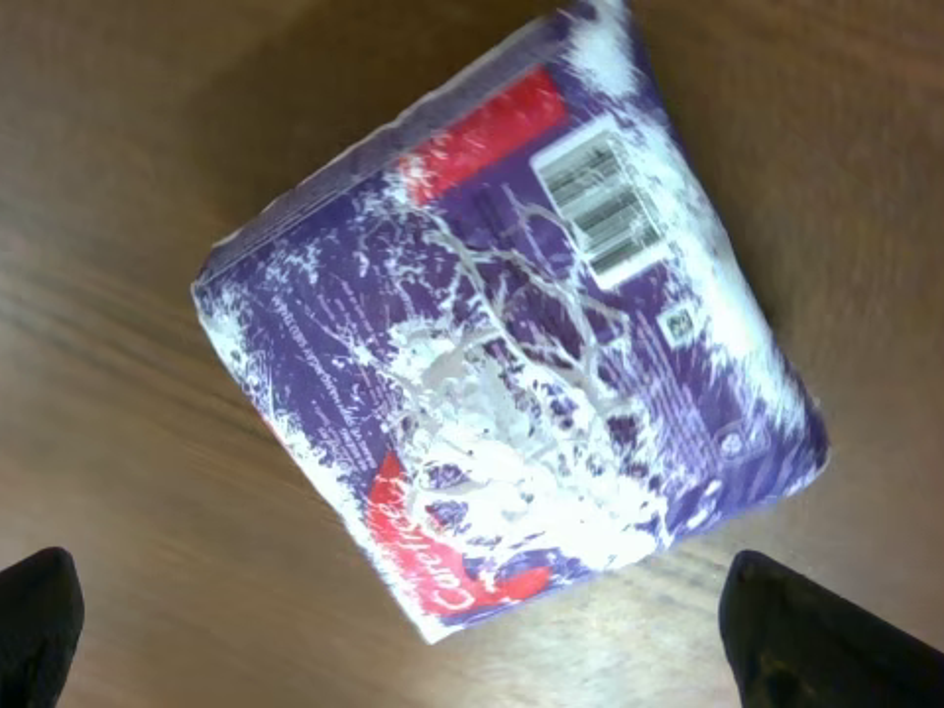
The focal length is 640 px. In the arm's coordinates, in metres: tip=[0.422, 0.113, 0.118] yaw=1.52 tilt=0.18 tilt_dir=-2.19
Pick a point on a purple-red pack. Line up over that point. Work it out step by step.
Purple-red pack: at (484, 323)
Spot straight below the gripper: (433, 420)
Gap right in the picture ~ 0.011 m
Gap up in the picture ~ 0.024 m
Picture right, in the arm's axes = (cos(yaw), sin(yaw)) = (cos(1.52), sin(1.52)) = (0.051, 0.999)
Picture up, in the arm's axes = (-sin(yaw), cos(yaw)) = (-0.999, 0.051)
Move = gap right * picture right + gap up * picture up = 0.011 * (0.051, 0.999) + 0.024 * (-0.999, 0.051) = (-0.023, 0.012) m
New position = tip + move = (0.422, 0.113) + (-0.023, 0.012) = (0.399, 0.125) m
Length of the move = sqrt((-0.023)**2 + 0.012**2) = 0.026 m
Lined up before moving (within 0.02 m)? 0.026 >= 0.02, so no
